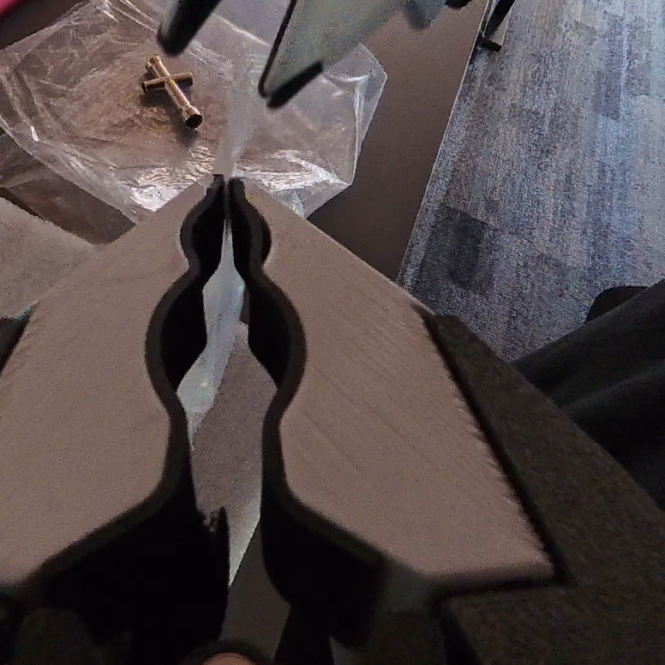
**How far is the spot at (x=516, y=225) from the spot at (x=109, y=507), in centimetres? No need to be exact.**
202 centimetres.

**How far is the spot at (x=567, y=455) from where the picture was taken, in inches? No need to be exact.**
3 inches.

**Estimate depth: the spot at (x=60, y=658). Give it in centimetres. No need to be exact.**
6 centimetres.

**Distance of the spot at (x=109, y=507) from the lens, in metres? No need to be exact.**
0.07 metres.

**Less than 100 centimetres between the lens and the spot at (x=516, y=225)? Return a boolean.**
False

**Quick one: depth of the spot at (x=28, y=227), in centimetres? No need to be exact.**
26 centimetres.

